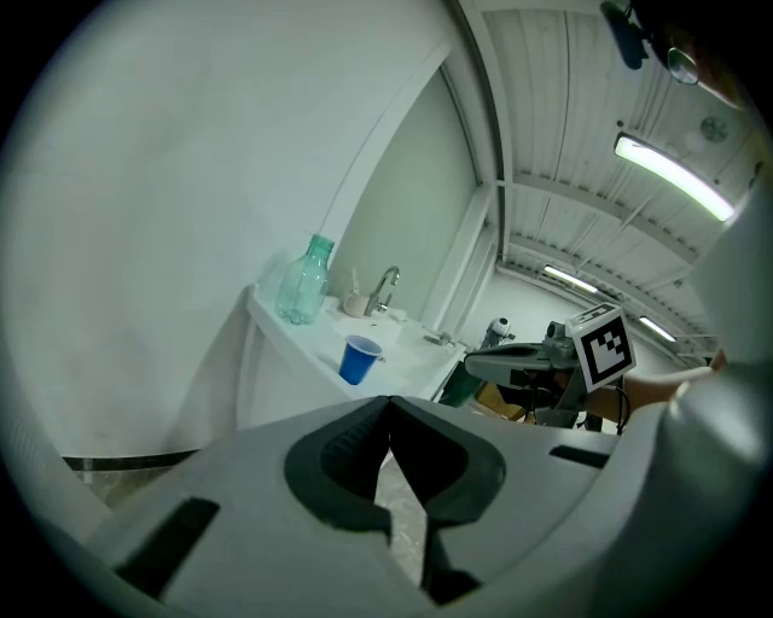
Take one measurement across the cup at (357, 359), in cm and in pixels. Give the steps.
Physical size ~ 5.4 cm
Edges: (344, 351), (370, 368)
Size in the image = sqrt((370 - 344)**2 + (368 - 351)**2) = 31 px
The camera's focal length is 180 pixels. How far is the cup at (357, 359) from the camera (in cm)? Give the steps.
Depth = focal length * physical size / size in the image = 180 * 5.4 / 31 = 31.4 cm
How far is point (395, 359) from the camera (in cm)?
87.1
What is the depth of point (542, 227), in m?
2.529
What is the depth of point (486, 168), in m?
1.664
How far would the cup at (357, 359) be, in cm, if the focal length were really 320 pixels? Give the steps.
Depth = focal length * physical size / size in the image = 320 * 5.4 / 31 = 55.7 cm
